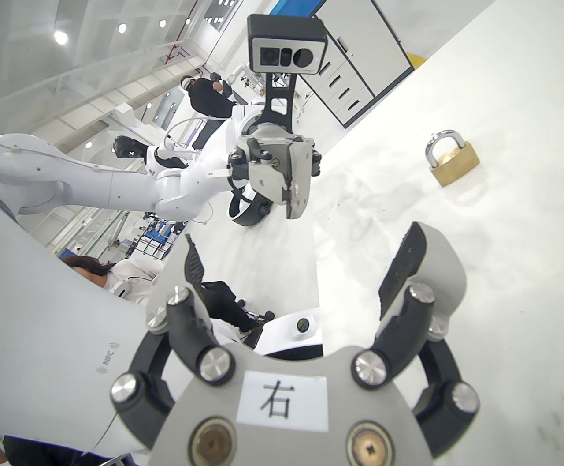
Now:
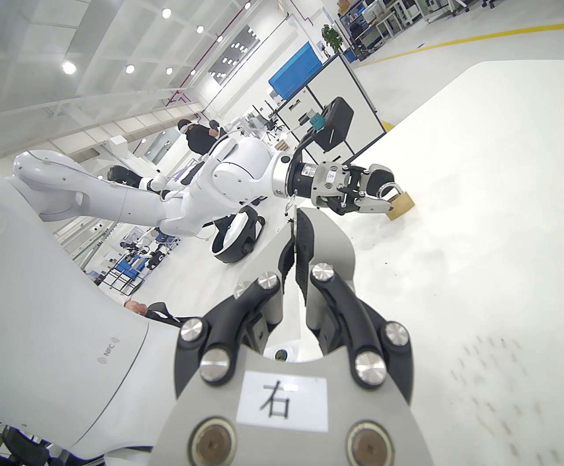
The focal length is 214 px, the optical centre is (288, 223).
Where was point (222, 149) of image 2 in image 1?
moved
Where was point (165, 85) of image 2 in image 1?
[161, 41]
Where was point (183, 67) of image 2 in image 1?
[177, 16]
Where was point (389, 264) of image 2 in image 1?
hidden
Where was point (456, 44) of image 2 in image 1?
out of view
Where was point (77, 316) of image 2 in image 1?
[68, 324]
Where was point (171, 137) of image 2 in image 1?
[175, 98]
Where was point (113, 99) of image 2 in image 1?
[110, 64]
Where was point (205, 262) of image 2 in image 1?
[226, 225]
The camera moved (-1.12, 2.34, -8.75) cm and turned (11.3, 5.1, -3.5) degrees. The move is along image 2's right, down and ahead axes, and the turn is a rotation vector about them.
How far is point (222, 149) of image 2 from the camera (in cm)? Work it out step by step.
Match in image 1: it moved, so can't triangulate
Estimated depth ~ 35.1 cm
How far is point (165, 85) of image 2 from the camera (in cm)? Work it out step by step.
Match in image 1: (161, 41)
Lens distortion: too large to triangulate
Estimated depth ~ 502.6 cm
